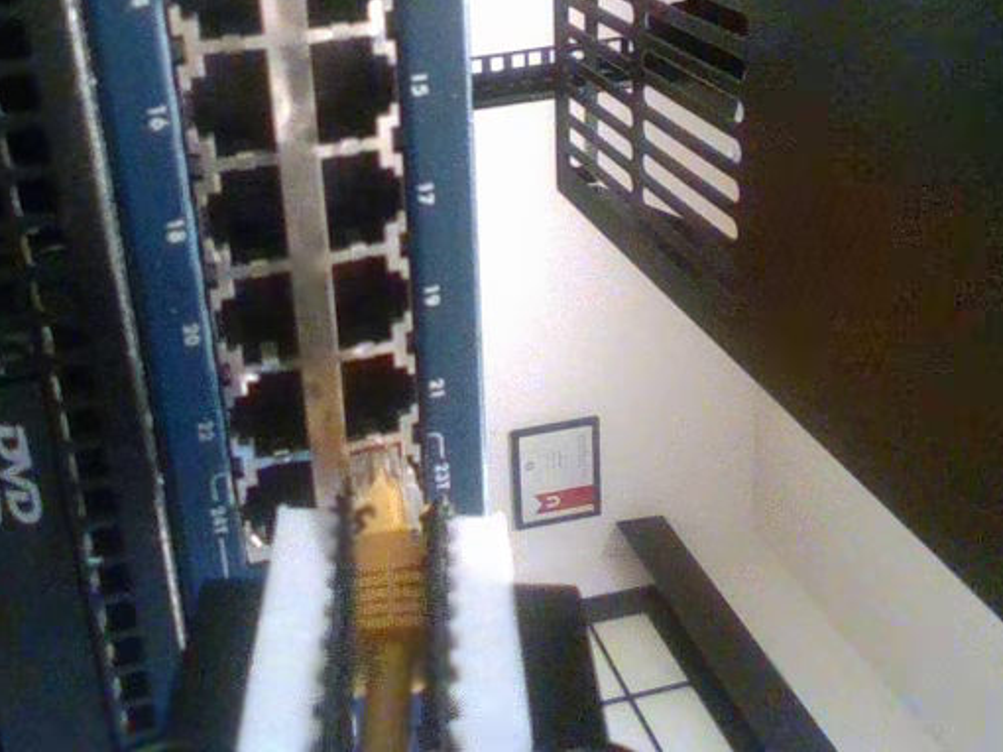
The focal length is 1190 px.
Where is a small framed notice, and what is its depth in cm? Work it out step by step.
Pixel: (555, 477)
Edges: (512, 475), (598, 471)
Size in pixels = √((598 − 512)² + (475 − 471)²) = 86 px
Actual size ≈ 30.6 cm
Distance from the camera = focal length × actual size / size in pixels = 1190 × 30.6 / 86 = 423.4 cm
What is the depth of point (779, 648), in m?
3.709
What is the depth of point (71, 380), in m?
0.135
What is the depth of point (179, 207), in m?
0.139
